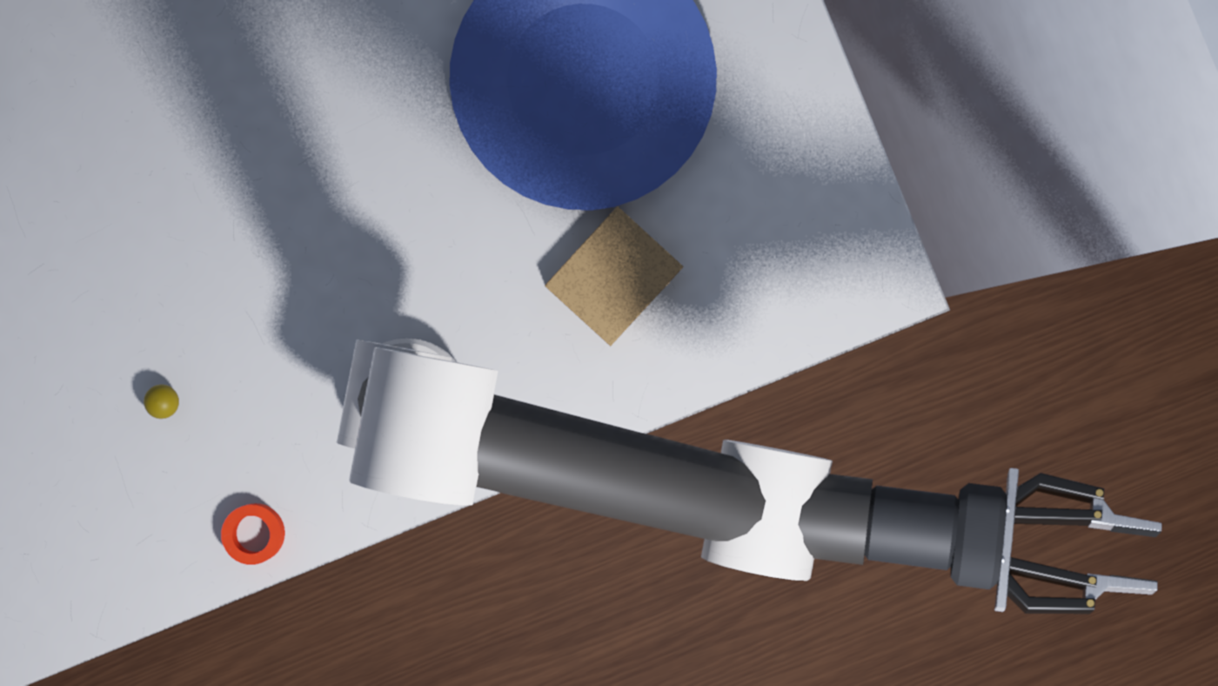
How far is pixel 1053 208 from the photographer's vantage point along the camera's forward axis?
154.2cm

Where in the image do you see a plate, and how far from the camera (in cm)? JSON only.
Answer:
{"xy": [583, 95], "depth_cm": 149.2}

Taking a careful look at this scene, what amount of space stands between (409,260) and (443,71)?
0.541 feet

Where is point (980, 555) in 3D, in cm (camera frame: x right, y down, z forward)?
(24.6, 14.1, 115.7)

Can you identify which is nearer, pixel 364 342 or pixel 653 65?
pixel 364 342

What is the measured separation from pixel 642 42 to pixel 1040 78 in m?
0.334

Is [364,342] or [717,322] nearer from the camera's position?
[364,342]

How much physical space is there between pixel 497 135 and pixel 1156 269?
128.4cm

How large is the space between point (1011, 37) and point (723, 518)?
1.799 ft

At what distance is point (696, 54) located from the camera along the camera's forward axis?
4.865 ft

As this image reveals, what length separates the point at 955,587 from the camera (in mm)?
2427

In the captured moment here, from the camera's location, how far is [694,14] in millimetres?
1480

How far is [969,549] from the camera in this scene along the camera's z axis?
1159 millimetres

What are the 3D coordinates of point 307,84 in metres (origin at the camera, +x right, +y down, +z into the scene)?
(-0.259, -0.221, 1.496)

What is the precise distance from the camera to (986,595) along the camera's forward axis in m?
2.427

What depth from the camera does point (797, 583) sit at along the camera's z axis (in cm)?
242.6

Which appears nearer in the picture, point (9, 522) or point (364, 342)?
point (364, 342)

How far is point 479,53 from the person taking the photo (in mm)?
1485
